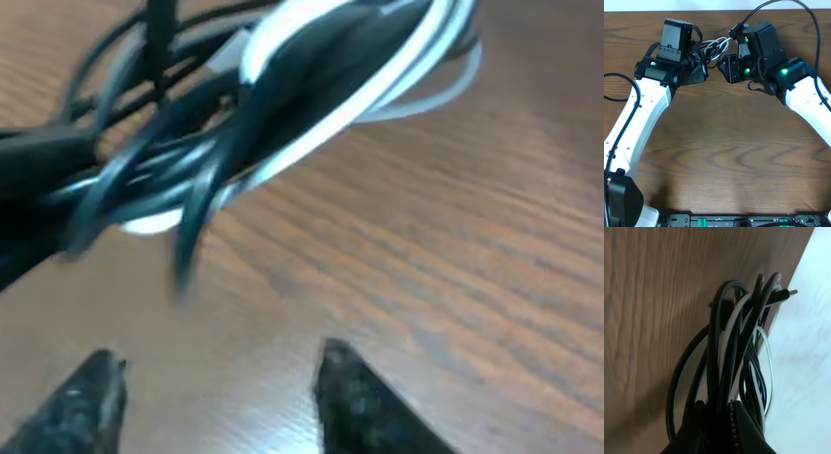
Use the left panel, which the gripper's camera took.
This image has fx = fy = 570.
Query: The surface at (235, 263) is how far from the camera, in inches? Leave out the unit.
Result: 13.0
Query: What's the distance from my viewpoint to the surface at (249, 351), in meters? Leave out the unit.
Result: 0.319
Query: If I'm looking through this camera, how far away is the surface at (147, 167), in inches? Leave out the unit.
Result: 4.0
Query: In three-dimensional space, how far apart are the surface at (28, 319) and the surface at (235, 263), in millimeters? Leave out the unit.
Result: 158
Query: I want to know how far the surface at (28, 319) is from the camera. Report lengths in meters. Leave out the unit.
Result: 0.367
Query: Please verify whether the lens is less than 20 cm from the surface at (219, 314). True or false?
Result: false
